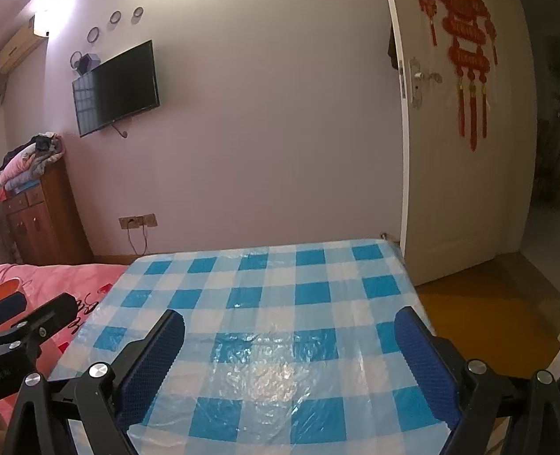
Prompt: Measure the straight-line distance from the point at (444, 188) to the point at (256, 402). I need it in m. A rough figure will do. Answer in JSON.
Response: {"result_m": 1.17}

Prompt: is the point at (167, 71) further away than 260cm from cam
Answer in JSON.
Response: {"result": false}

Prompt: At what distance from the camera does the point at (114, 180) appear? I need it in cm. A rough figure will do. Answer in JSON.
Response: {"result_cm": 167}

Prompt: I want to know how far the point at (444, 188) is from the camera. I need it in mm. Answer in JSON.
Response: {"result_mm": 1064}

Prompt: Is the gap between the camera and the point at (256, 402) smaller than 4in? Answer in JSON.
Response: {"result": false}

